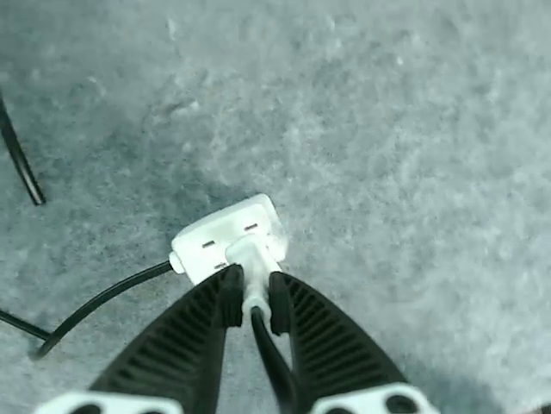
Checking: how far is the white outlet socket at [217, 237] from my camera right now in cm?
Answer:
17.4 cm
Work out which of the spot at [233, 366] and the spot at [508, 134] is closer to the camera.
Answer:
the spot at [508, 134]
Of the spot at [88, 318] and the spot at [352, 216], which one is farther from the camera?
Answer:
the spot at [88, 318]
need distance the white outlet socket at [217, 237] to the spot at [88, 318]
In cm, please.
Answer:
10.4 cm
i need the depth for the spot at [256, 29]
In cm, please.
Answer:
16.4 cm
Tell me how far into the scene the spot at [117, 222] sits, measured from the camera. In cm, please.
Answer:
19.8 cm
